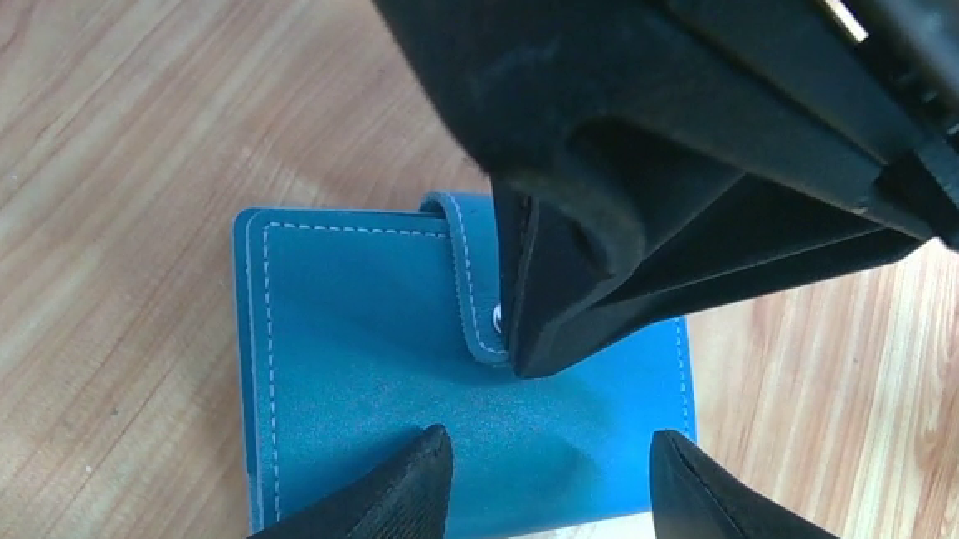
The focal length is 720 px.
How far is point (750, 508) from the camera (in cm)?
9.9
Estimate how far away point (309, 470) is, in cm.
13.9
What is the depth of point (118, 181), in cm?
15.1
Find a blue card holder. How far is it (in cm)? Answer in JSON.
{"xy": [365, 284], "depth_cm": 14.8}
